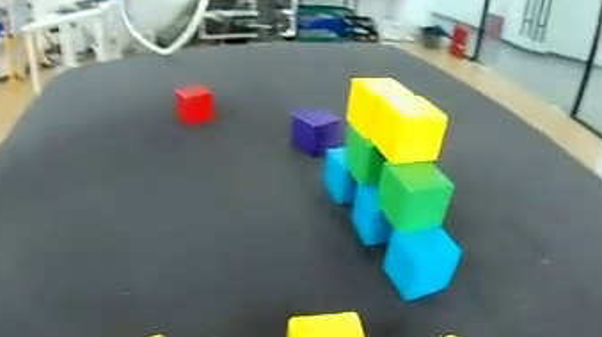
Looking from the camera, where would a wedge on the blue cube located at (x=423, y=258) stop it from drifting sideways into the small purple cube located at (x=316, y=130), left or right? left
In a depth map where nearer surfaces are rendered brighter, which of the small purple cube located at (x=316, y=130) or the green cube located at (x=416, y=192) would appear darker? the small purple cube
Printed on a clear overhead transparency and flipped over, which side of the small purple cube located at (x=316, y=130) would the green cube located at (x=416, y=192) show up on, right or left? left
Scanning the photo bottom row first and moving up, which gets encountered later, the blue cube located at (x=423, y=258) or the small purple cube located at (x=316, y=130)? the small purple cube
If this photo were rotated a quarter turn anticlockwise, which part would the green cube located at (x=416, y=192) end up in, bottom or top? top
To crop the blue cube located at (x=423, y=258) out of the photo while keeping the small purple cube located at (x=316, y=130), which edge should you trim from: top or bottom? bottom
